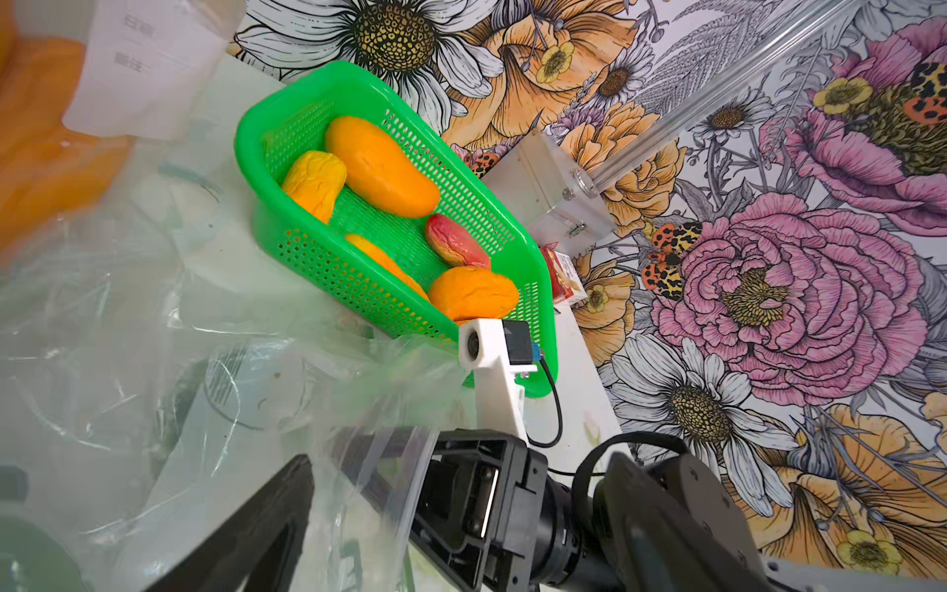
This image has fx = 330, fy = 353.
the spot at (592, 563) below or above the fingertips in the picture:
below
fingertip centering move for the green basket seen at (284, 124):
left 0.15m, then up 0.08m
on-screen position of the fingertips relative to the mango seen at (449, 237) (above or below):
below
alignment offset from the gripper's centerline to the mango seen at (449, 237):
left 0.02m, then down 0.06m
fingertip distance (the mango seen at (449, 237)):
0.38m
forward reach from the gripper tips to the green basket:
0.25m
